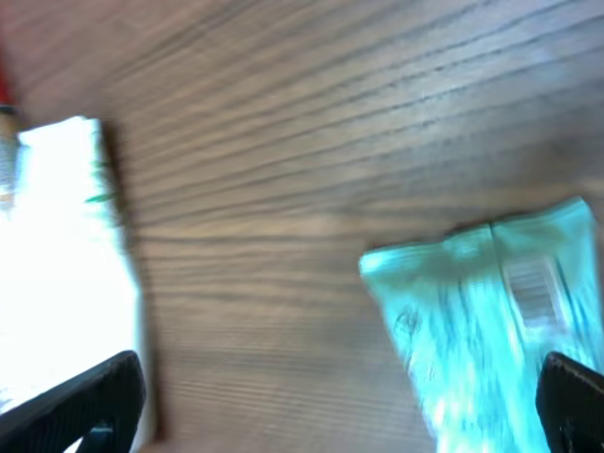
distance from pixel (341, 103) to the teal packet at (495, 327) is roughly 107 mm
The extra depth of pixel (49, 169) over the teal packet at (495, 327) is 73 mm.
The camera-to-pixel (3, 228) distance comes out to 241 mm.
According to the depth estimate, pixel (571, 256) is 139 mm from the camera.
